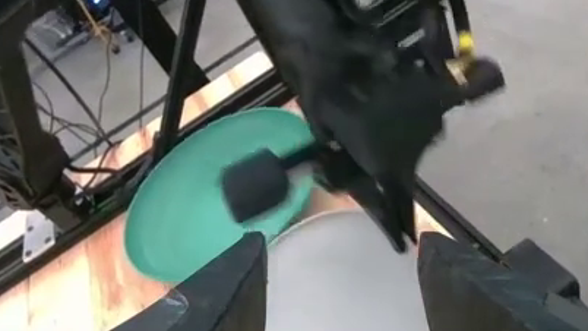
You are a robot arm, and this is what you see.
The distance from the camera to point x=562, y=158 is 130.9 centimetres.
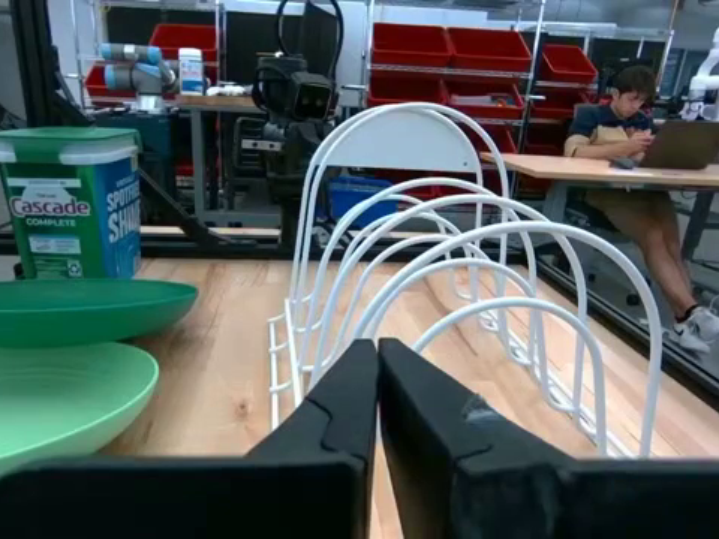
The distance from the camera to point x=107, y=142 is 53.0 centimetres.
